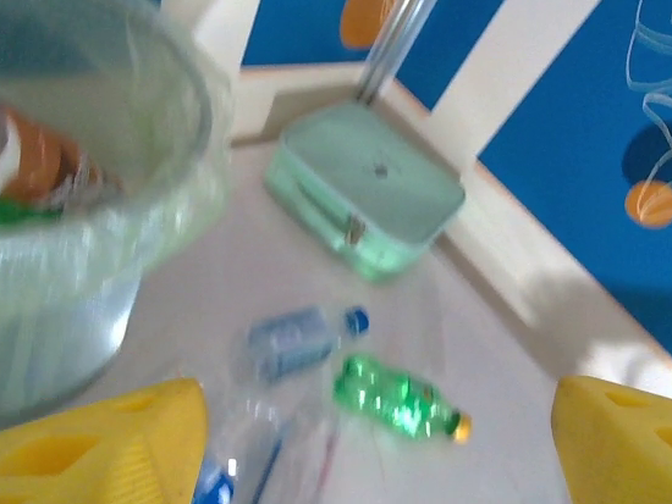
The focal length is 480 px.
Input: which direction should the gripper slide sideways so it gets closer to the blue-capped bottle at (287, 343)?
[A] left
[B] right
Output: [A]
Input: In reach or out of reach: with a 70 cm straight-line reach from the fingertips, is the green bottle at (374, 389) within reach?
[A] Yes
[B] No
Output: [A]
